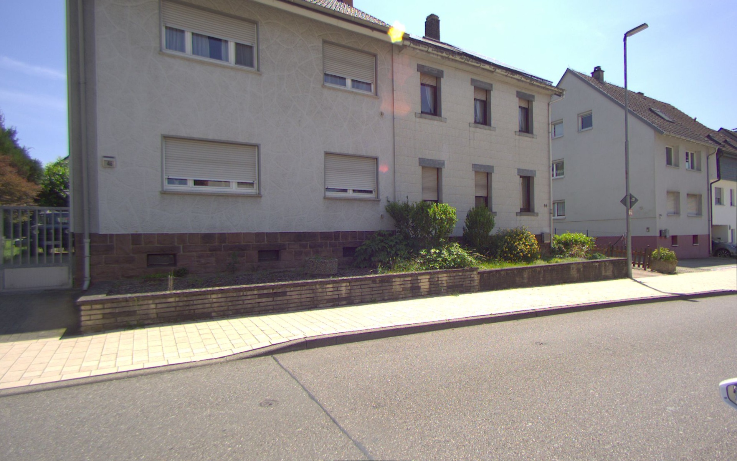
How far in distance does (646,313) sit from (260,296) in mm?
7110

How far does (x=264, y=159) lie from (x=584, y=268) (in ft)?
33.3

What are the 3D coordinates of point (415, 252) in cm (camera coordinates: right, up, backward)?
(117, -50, -992)

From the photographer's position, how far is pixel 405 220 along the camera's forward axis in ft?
36.8

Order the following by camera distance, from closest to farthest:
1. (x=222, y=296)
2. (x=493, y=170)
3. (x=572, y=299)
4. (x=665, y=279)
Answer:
(x=222, y=296), (x=572, y=299), (x=665, y=279), (x=493, y=170)

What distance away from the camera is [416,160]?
12.5 metres

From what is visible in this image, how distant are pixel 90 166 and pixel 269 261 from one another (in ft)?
14.1

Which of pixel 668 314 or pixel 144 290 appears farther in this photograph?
pixel 668 314

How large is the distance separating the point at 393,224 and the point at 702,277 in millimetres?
10168

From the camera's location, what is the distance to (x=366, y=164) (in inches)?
460

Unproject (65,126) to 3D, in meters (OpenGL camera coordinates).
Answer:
(-6.25, 2.10, -7.72)

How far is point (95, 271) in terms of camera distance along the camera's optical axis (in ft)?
26.2

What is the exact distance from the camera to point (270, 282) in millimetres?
6720

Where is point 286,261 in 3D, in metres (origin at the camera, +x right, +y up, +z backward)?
(-2.26, -0.73, -10.12)

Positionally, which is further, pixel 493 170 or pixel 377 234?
pixel 493 170

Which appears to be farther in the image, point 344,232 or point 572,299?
point 344,232

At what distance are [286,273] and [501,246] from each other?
674cm

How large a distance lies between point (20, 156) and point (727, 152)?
134 ft

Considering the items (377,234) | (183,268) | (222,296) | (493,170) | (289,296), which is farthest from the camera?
(493,170)

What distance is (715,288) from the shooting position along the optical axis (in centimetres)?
976

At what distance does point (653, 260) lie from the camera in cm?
1506

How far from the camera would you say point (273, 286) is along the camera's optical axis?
6722mm

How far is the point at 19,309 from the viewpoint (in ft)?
20.7
